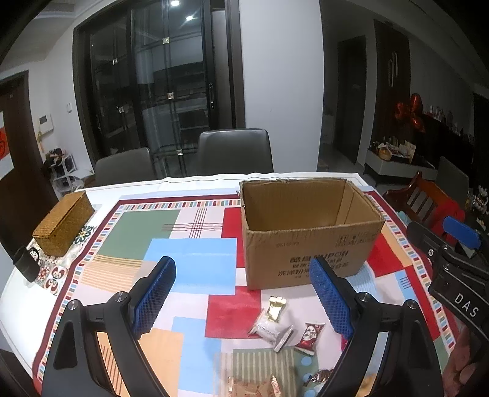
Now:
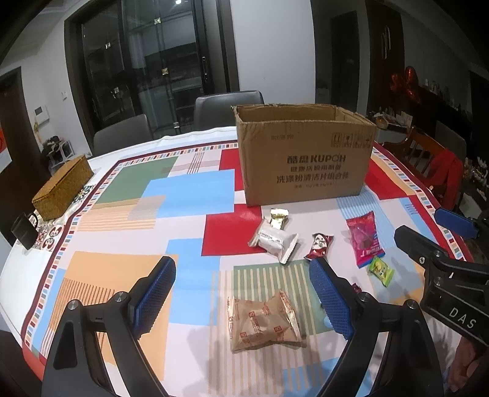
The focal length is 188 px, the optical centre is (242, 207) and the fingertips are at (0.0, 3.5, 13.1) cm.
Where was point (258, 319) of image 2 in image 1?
out of view
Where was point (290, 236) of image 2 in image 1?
[284, 329]
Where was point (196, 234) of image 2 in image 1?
[199, 315]
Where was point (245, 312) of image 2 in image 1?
[242, 392]
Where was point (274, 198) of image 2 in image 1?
[274, 285]
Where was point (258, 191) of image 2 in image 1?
[259, 281]
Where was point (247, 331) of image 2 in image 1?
out of view
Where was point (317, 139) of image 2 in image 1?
[322, 242]
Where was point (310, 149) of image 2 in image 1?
[314, 251]
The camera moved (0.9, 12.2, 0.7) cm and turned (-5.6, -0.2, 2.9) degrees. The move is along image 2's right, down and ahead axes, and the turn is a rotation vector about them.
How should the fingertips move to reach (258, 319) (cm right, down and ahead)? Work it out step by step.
In image 1: out of view, so can't triangulate
Depth by eye: about 16.4 cm
Right of the camera: about 1.6 cm
Down from the camera: about 11.2 cm
From the fingertips = (right, down, depth) - fingertips = (1.6, 11.2, 16.4) - (0.0, 3.5, 13.1) = (1.6, 7.7, 3.3) cm
Is that point where the fingertips would close? no
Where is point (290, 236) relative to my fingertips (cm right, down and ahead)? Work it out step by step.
In image 1: (284, 329)
Lens distortion: too large to triangulate
Depth by eye: about 25.1 cm
Right of the camera: about 6.6 cm
Down from the camera: about 3.9 cm
From the fingertips = (right, down, depth) - fingertips = (6.6, 3.9, 25.1) - (0.0, 3.5, 13.1) = (6.6, 0.4, 12.0) cm
Is that point where the fingertips would close? no
